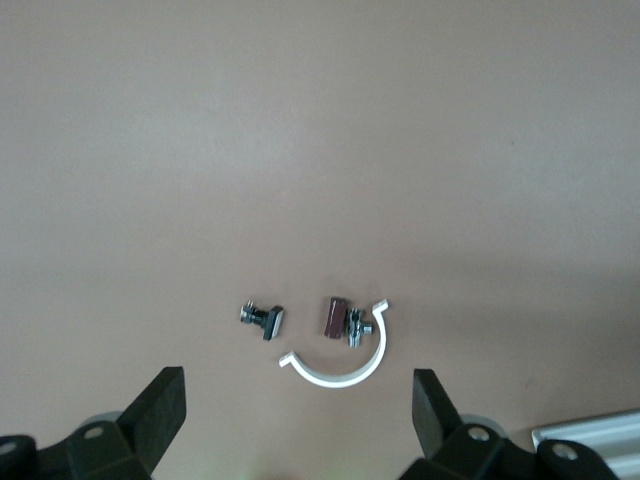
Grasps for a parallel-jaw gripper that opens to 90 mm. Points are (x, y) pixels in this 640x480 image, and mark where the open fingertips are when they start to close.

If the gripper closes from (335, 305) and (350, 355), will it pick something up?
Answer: No

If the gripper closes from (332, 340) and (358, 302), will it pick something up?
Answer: Yes

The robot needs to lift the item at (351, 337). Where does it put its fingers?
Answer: [[336, 341], [358, 302]]

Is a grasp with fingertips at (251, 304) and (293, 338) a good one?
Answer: No

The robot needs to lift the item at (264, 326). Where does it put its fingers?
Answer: [[257, 333], [276, 299]]

